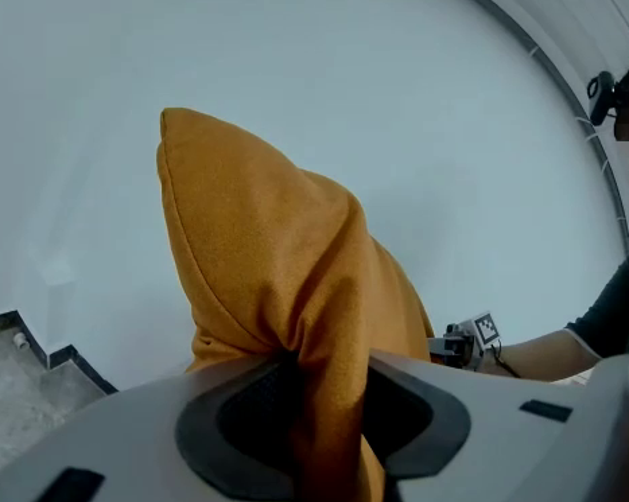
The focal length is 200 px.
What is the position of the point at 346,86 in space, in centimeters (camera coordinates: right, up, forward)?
(9.1, 49.4, 50.6)

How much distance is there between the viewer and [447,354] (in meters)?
0.344

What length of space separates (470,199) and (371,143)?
389mm

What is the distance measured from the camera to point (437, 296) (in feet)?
1.890

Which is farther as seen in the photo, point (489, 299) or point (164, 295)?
point (489, 299)

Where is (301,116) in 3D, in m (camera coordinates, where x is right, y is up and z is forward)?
(-0.041, 0.373, 0.503)

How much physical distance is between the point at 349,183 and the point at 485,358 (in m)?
0.522

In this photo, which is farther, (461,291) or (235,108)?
(461,291)

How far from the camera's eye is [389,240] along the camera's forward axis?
0.549 m

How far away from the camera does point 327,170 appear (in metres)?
0.521

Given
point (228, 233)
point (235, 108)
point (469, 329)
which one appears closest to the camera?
point (228, 233)

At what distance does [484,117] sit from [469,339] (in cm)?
80.1

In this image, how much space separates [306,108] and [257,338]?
0.602m

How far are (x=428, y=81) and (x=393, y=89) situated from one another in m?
0.165

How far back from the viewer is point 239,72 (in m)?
0.474

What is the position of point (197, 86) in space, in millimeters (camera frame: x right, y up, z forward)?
(-357, 490, 466)

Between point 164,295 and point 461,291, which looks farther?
point 461,291

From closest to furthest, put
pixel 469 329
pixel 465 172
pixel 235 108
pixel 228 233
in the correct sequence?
pixel 228 233, pixel 469 329, pixel 235 108, pixel 465 172

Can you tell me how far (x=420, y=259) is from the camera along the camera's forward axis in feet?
1.843

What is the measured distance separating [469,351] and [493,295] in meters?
0.462

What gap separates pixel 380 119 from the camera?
523 millimetres

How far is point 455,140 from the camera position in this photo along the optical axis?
545mm

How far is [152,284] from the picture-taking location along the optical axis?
19.63 inches
